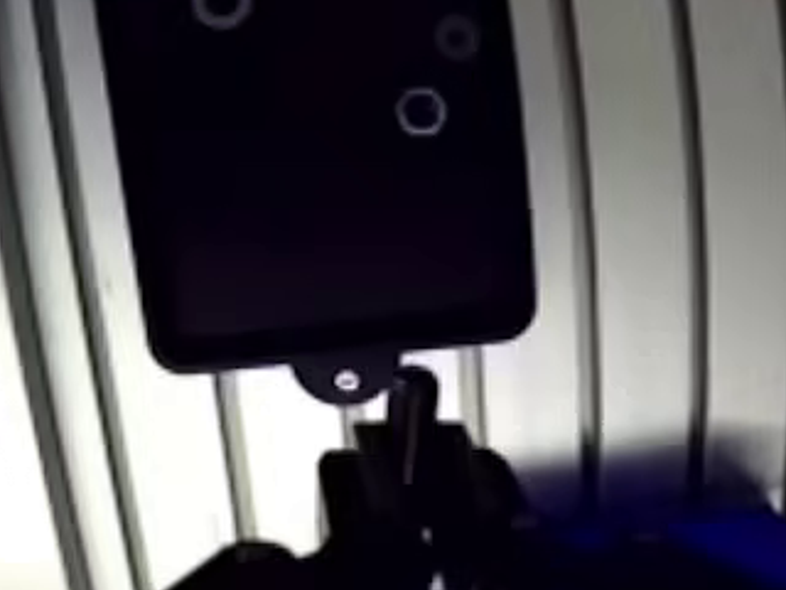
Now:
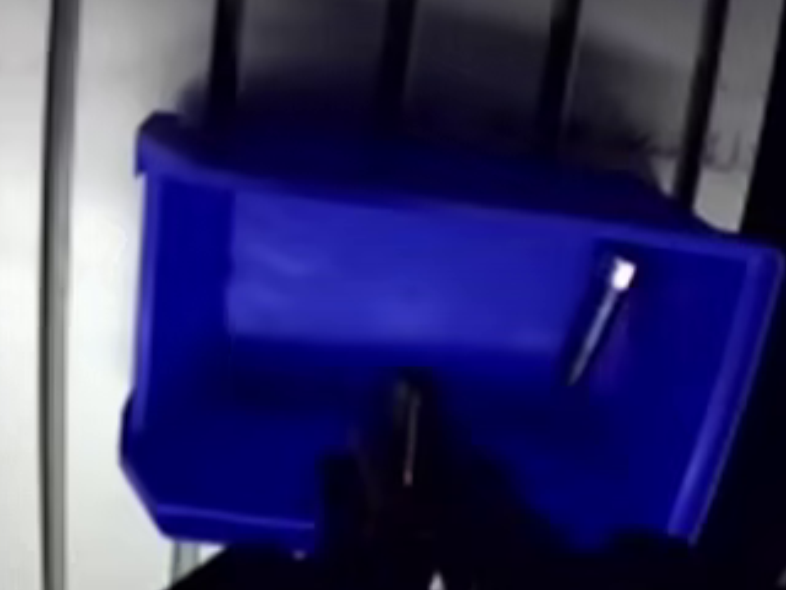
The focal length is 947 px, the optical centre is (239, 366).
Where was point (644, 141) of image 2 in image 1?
[760, 483]
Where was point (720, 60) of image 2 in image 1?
out of view
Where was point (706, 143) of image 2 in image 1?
out of view
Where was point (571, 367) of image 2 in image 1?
out of view
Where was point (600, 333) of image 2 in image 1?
out of view
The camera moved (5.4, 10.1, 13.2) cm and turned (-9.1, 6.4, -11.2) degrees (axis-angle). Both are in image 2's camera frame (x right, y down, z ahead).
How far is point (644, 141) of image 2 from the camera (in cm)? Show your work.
Same point in image 1: (760, 483)
Lens distortion: too large to triangulate
Estimated depth ≈ 27.1 cm
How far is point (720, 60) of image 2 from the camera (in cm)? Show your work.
Same point in image 1: out of view, so can't triangulate
Estimated depth ≈ 25.8 cm
